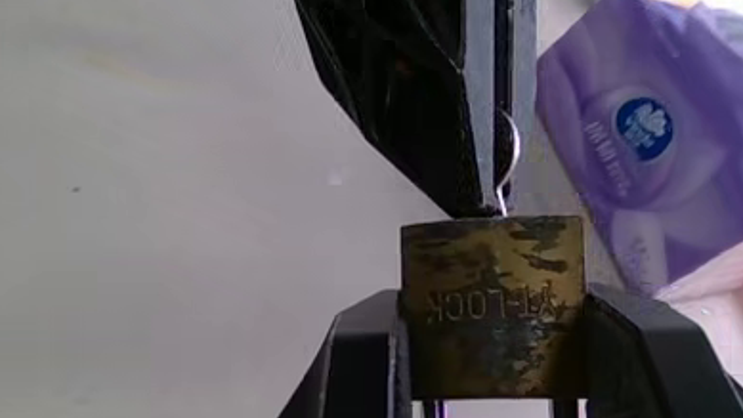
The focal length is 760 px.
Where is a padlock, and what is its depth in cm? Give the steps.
Position in the image: (495, 285)
Edges: (404, 309), (581, 306)
Size in pixels = sqrt((581 - 404)^2 + (309 - 306)^2) = 177 px
True size ≈ 2.2 cm
Depth = focal length * true size / size in pixels = 760 * 2.2 / 177 = 9.4 cm
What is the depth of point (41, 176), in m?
0.185
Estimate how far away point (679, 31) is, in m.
0.300
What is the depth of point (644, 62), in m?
0.307
